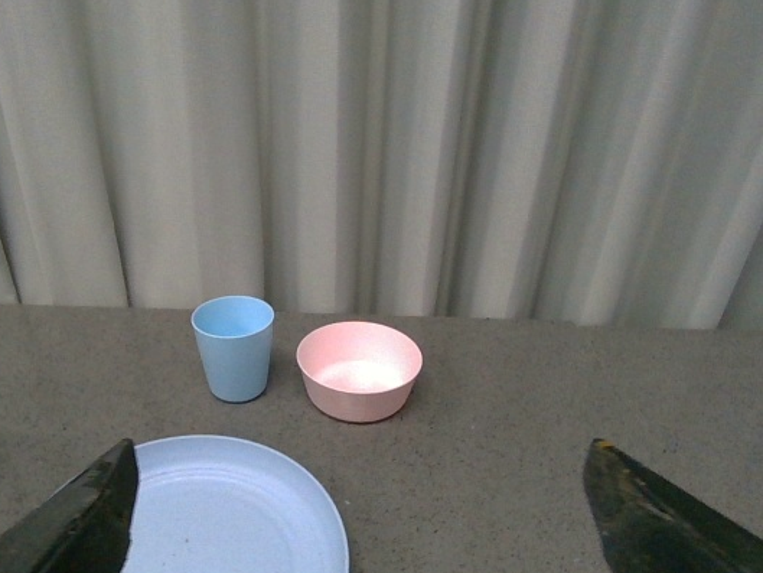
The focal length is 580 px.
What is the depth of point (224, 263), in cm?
69.0
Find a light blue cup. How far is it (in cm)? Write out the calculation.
Location: (232, 325)
Endpoints: (232, 296), (232, 401)
Apparent size = 401 − 296 = 105 px
Real size ≈ 10.7 cm
Distance = focal length × real size / apparent size = 580 × 10.7 / 105 = 59.1 cm
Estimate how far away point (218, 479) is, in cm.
45.9
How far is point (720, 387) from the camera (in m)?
0.579
